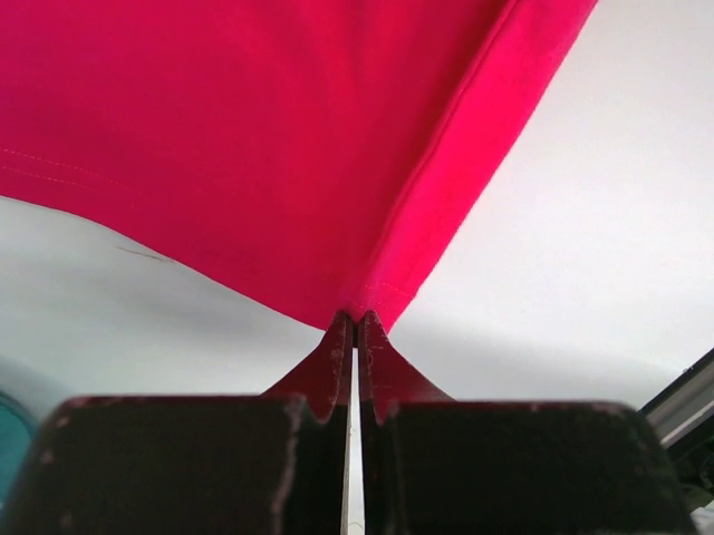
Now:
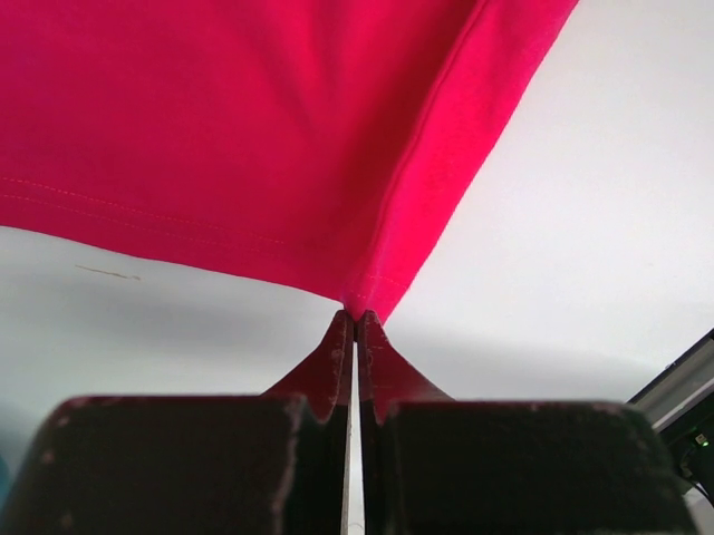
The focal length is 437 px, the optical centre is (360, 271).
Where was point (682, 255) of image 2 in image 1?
[697, 257]
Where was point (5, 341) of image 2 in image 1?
[47, 323]
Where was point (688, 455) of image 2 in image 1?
[708, 464]
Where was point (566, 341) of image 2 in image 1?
[580, 341]
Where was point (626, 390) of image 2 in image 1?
[642, 394]
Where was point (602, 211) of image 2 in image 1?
[617, 211]
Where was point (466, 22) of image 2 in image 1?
[485, 28]
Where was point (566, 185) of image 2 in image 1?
[580, 184]
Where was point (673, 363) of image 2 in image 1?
[690, 368]
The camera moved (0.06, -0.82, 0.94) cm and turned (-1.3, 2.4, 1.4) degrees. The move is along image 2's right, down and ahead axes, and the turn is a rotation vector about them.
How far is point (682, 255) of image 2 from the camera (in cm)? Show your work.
In image 1: (697, 257)
Lens distortion: small
Corrected for the turn = (697, 257) rotated by (1.3, -2.4, -1.4) degrees = (669, 240)
Shift in y = 240 - 255 = -15 px
Pixels from centre = 240 - 271 = -31 px
Depth = (focal length * move down - pixels from centre * move ahead) / shift = (437 * (-0.82) - (-31) * 0.94) / (-15) = (-358.34 - (-29.14)) / (-15) = -329.2 / (-15) = 21.9 cm
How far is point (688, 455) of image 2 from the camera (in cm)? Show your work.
In image 1: (708, 464)
Lens distortion: small
Corrected for the turn = (708, 464) rotated by (1.3, -2.4, -1.4) degrees = (680, 438)
Shift in y = 438 - 455 = -17 px
Pixels from centre = 438 - 271 = 167 px
Depth = (focal length * move down - pixels from centre * move ahead) / shift = (437 * (-0.82) - 167 * 0.94) / (-17) = (-358.34 - 156.98) / (-17) = -515.32 / (-17) = 30.3 cm
